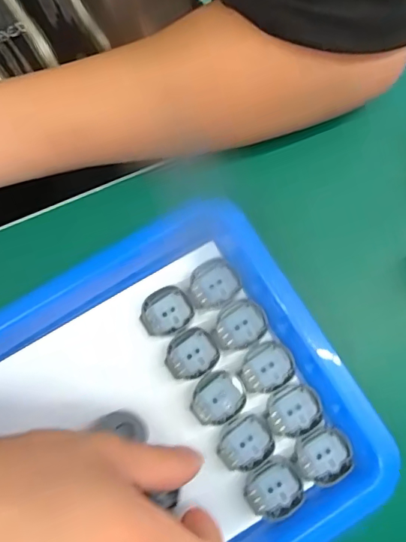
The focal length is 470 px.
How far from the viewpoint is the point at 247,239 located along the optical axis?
246 mm

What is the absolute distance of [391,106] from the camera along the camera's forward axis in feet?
0.906

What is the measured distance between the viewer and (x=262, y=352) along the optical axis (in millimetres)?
245

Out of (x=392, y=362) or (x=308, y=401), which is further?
(x=392, y=362)

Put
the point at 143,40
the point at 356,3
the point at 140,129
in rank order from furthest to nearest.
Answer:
the point at 140,129
the point at 143,40
the point at 356,3

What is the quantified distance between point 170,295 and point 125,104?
0.101m

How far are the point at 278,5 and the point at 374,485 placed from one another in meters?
0.220

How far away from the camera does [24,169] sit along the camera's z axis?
250 mm

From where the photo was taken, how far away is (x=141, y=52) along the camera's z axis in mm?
229

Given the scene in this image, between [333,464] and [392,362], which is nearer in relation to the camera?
[333,464]

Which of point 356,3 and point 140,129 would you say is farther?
point 140,129

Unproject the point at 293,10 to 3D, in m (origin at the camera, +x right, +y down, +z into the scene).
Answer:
(0.039, -0.112, 0.203)

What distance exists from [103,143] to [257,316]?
0.125m

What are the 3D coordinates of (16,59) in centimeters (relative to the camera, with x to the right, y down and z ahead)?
(-10.6, -12.0, 26.7)

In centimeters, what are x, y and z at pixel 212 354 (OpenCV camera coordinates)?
(0.5, 4.4, 24.5)

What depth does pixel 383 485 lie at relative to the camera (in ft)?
0.709

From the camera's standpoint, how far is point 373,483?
8.52 inches

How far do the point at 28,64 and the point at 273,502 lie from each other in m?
0.274

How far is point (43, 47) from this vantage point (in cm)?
26.6

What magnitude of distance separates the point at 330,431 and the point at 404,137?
0.173m

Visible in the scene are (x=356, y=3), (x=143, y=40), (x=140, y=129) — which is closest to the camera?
(x=356, y=3)

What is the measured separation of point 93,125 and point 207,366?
140mm

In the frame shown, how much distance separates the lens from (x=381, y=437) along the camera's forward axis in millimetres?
220
